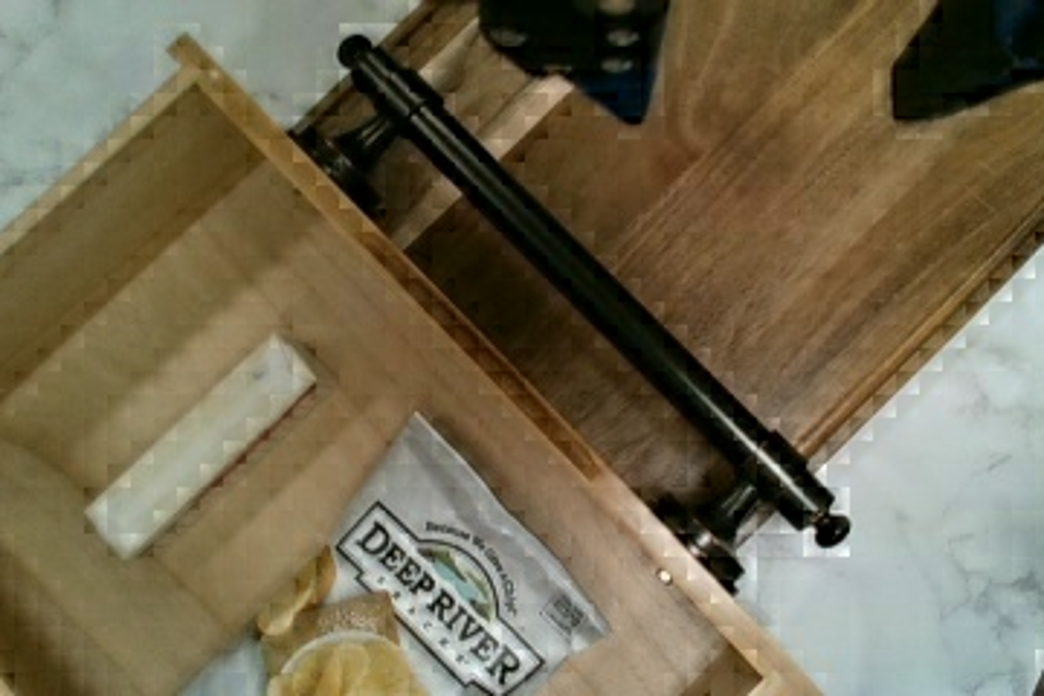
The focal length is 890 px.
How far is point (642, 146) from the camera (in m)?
0.46
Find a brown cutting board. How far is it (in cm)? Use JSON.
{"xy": [854, 218], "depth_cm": 44.5}
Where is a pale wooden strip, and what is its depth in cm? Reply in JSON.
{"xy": [198, 442], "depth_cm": 39.8}
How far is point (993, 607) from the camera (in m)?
0.42
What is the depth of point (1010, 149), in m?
0.45
